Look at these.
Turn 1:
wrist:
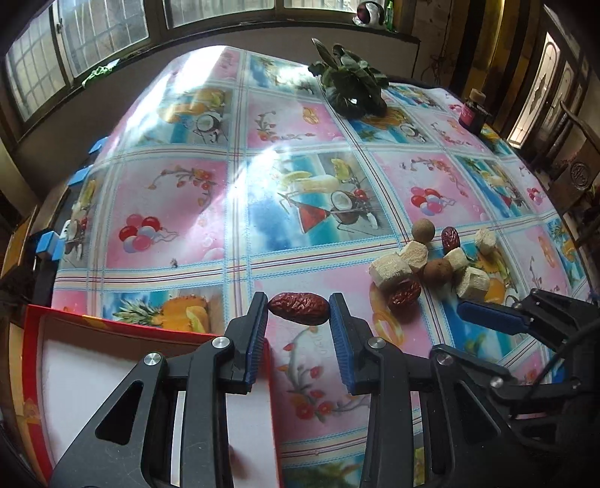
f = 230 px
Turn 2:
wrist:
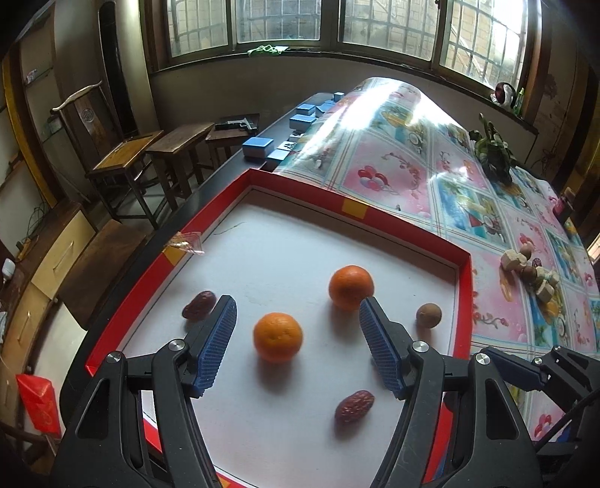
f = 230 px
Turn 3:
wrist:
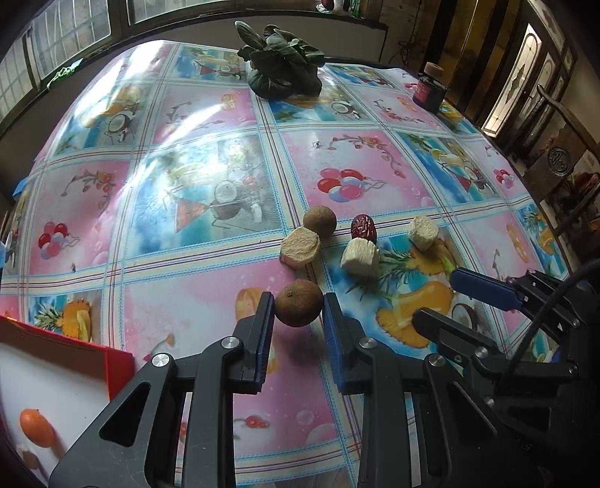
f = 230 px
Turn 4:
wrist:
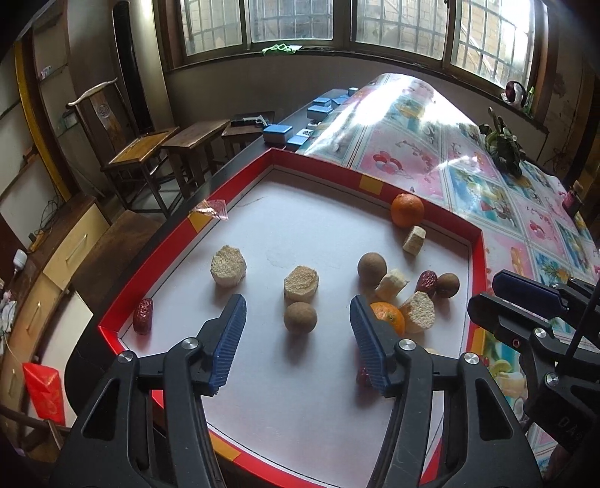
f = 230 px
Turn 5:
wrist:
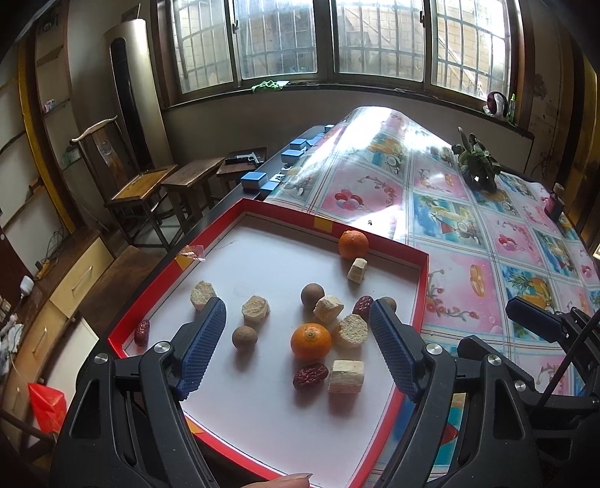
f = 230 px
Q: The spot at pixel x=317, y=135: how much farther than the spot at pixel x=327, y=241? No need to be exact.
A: by 300 mm
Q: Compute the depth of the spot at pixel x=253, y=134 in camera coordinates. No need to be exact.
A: Close to 1427 mm.
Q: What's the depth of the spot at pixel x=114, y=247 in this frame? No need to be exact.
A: The camera is 1317 mm from the spot at pixel x=114, y=247.
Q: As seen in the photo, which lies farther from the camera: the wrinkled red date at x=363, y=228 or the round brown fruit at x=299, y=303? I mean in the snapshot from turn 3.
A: Looks like the wrinkled red date.
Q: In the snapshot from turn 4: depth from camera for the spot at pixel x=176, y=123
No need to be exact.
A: It's roughly 1534 mm from the lens.
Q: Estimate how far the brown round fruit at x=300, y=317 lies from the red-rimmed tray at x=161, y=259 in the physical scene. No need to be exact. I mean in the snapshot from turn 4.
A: I'd say 124 mm.
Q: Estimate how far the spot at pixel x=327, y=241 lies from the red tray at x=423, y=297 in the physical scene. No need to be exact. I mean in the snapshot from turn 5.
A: Around 138 mm, point to point.
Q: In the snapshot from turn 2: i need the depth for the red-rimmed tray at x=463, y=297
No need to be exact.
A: The red-rimmed tray at x=463, y=297 sits about 174 mm away.
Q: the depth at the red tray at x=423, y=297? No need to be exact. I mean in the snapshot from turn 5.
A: It's roughly 202 mm from the lens.
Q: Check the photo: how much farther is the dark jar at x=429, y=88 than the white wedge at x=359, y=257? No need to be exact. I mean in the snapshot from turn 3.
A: By about 152 mm.
